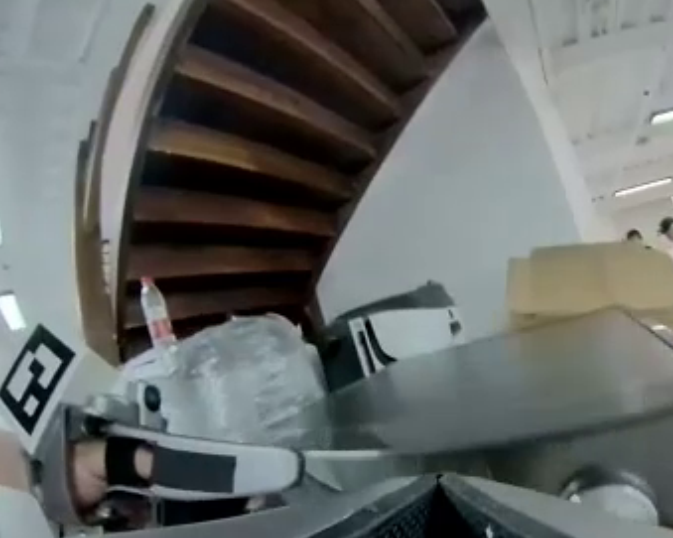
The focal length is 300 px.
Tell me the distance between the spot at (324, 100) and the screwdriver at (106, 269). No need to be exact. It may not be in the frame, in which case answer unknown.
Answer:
unknown
